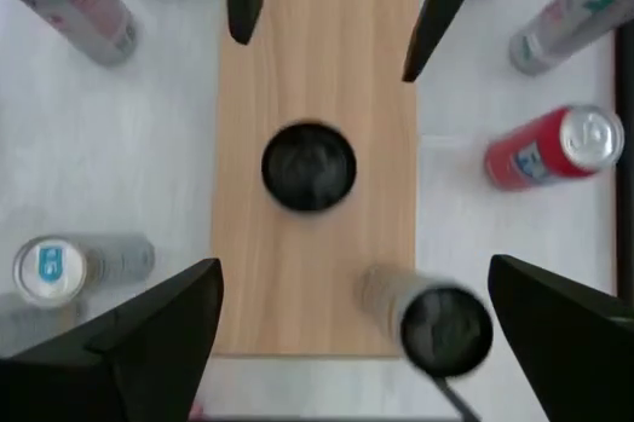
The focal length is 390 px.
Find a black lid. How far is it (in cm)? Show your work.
Pixel: (310, 165)
Edge pixels: (261, 166), (355, 166)
Span in the image = 355 − 261 = 94 px
Actual span ≈ 5.3 cm
Depth = focal length × actual span / span in the image = 390 × 5.3 / 94 = 22.0 cm
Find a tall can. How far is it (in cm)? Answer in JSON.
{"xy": [576, 19], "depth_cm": 35.1}
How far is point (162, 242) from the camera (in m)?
0.412
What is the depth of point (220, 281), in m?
0.103
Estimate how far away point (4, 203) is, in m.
0.404
